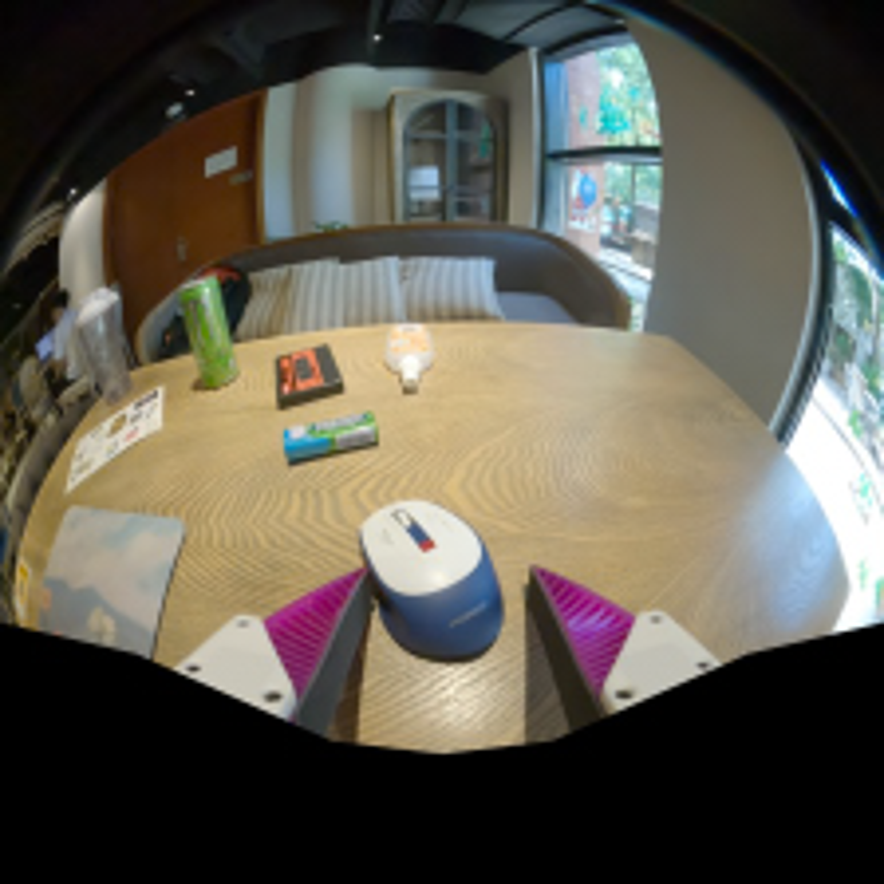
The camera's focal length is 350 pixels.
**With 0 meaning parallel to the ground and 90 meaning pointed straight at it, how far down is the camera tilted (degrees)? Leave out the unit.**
40

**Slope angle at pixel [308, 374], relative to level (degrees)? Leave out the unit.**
1

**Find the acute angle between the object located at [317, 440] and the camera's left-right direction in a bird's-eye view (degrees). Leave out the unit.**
18

